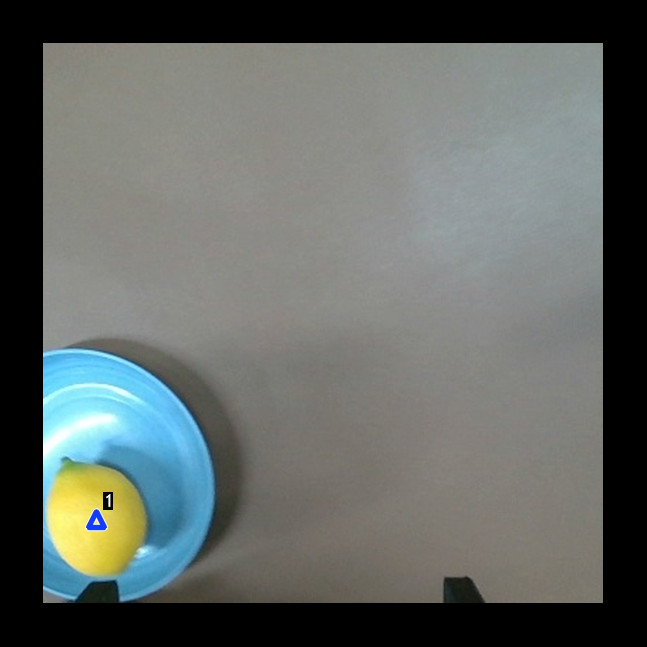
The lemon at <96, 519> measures three inches across.
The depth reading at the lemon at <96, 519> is fifteen inches.
